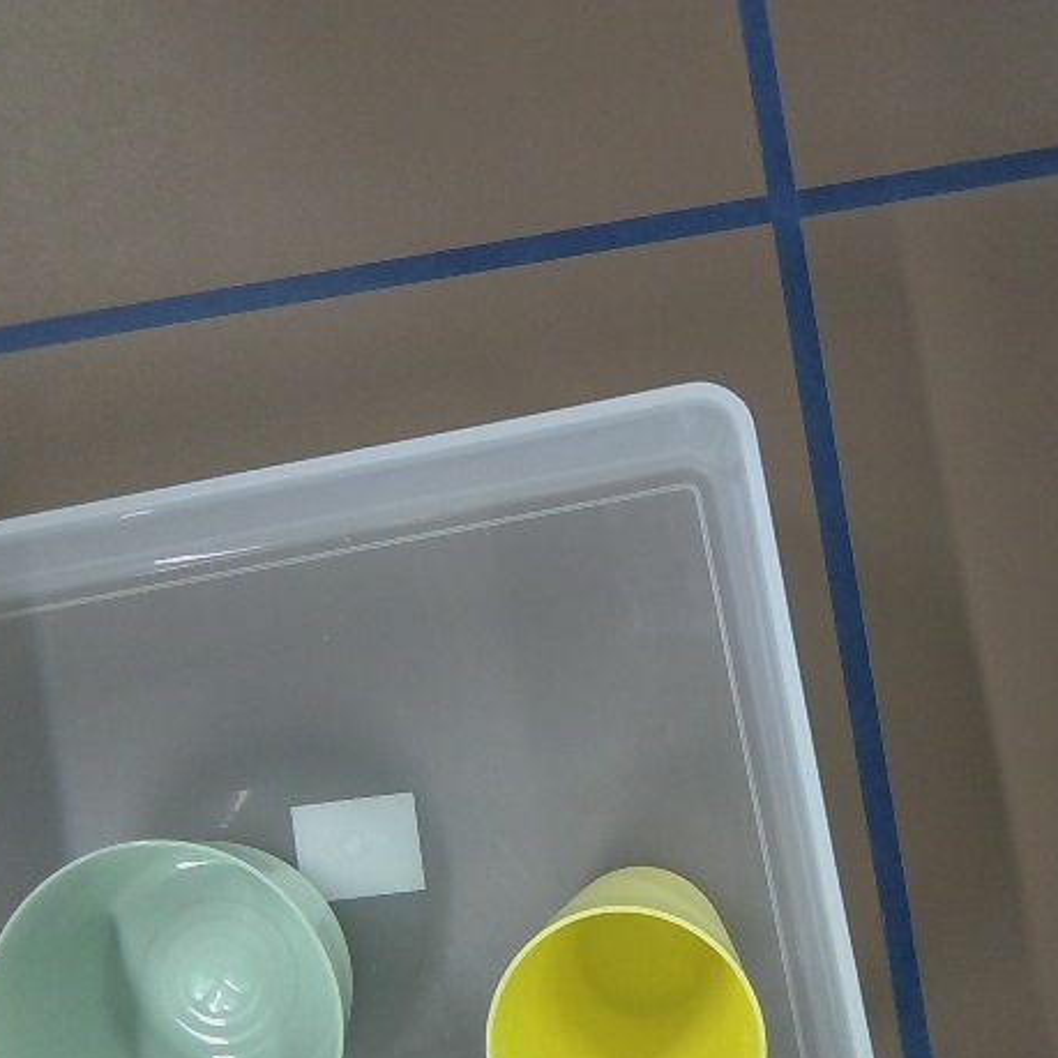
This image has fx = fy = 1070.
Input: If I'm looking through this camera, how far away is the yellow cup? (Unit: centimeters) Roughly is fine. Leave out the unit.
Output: 37
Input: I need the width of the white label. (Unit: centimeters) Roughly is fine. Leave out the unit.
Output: 5
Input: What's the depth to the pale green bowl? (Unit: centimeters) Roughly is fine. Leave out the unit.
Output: 39
